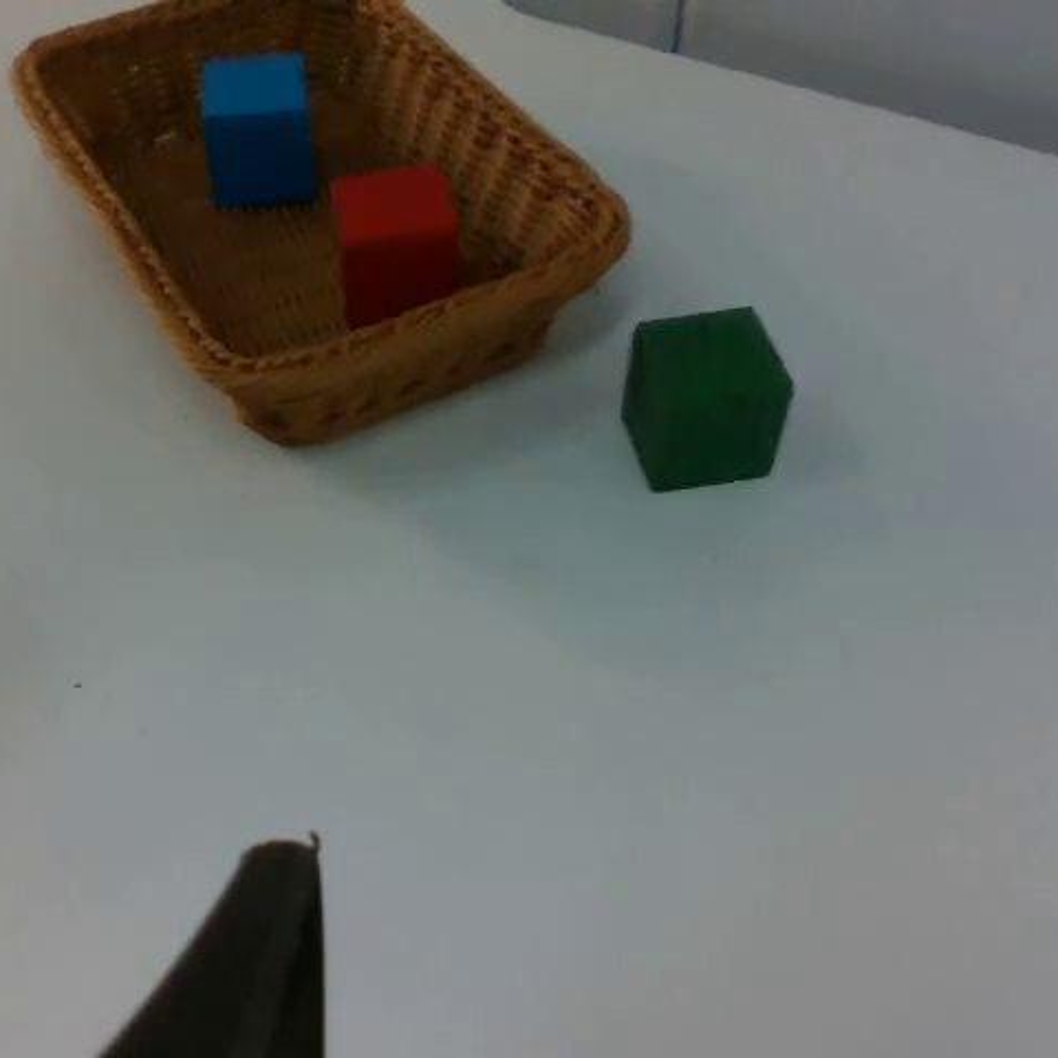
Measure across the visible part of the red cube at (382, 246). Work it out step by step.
True span ≈ 5.0 cm
Edges: (340, 253), (457, 235)
Apparent span = sqrt((457 - 340)^2 + (253 - 235)^2) = 118 px
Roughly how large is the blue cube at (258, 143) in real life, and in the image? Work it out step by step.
True span ≈ 6.8 cm
Edges: (250, 59), (265, 205)
Apparent span = sqrt((265 - 250)^2 + (205 - 59)^2) = 147 px
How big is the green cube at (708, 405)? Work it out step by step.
True span ≈ 6.6 cm
Edges: (696, 317), (719, 482)
Apparent span = sqrt((719 - 696)^2 + (482 - 317)^2) = 167 px
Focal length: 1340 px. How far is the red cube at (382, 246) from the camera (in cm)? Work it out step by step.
Distance from the camera = focal length * true span / apparent span = 1340 * 5.0 / 118 = 56.8 cm
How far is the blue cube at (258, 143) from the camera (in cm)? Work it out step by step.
Distance from the camera = focal length * true span / apparent span = 1340 * 6.8 / 147 = 62.0 cm
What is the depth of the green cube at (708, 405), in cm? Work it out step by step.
Distance from the camera = focal length * true span / apparent span = 1340 * 6.6 / 167 = 53.0 cm
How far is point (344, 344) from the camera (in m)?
0.511
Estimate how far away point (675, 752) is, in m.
0.460
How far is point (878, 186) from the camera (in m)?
0.671
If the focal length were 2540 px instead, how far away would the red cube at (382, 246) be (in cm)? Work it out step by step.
Distance from the camera = focal length * true span / apparent span = 2540 * 5.0 / 118 = 107.6 cm
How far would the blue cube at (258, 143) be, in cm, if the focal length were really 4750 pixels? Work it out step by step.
Distance from the camera = focal length * true span / apparent span = 4750 * 6.8 / 147 = 219.7 cm
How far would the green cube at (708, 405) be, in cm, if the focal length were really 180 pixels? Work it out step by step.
Distance from the camera = focal length * true span / apparent span = 180 * 6.6 / 167 = 7.1 cm
